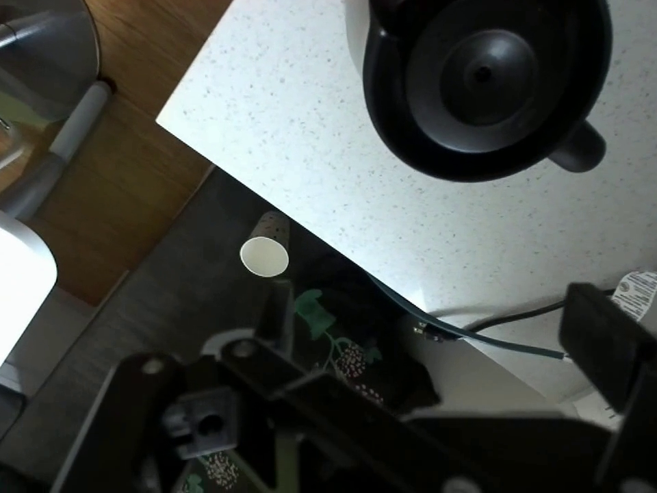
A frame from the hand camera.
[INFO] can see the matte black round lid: True
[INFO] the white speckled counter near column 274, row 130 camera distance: 479 mm
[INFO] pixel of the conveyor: No conveyor in this image
